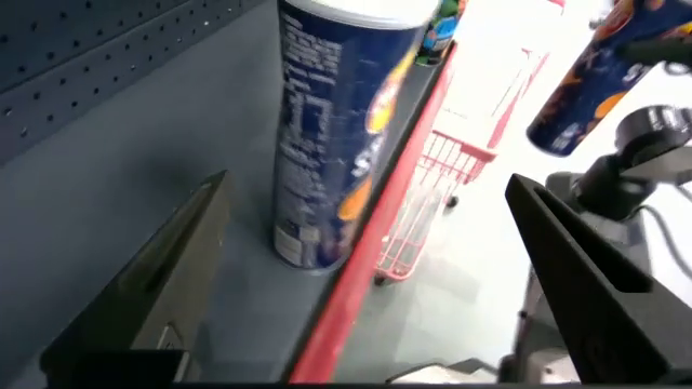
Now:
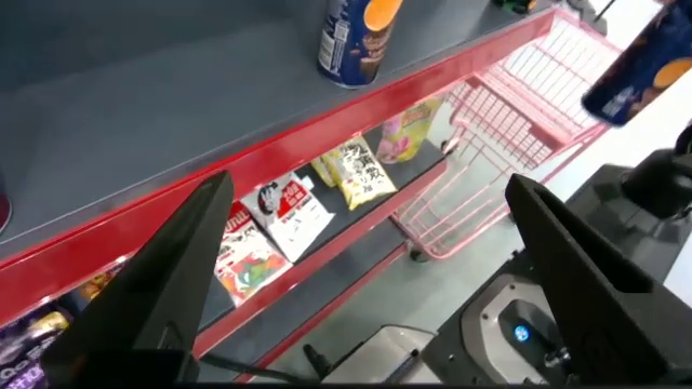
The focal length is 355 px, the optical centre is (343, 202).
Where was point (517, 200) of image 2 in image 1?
on the gripper
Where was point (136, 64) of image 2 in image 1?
out of view
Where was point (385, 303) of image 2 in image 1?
[373, 344]
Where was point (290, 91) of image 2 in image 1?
[266, 324]
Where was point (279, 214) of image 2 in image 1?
hidden
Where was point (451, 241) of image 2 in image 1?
[407, 253]
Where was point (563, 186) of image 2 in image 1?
hidden
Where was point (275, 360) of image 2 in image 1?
out of view
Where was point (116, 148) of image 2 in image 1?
out of view
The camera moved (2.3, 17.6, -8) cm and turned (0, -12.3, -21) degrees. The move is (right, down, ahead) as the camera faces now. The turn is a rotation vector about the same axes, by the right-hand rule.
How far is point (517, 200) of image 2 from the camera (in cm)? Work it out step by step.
Same point in image 1: it moves with the camera, so can't triangulate
Estimated depth ≈ 11.9 cm
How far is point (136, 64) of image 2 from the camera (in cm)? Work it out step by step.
Same point in image 1: out of view, so can't triangulate
Estimated depth ≈ 32.1 cm
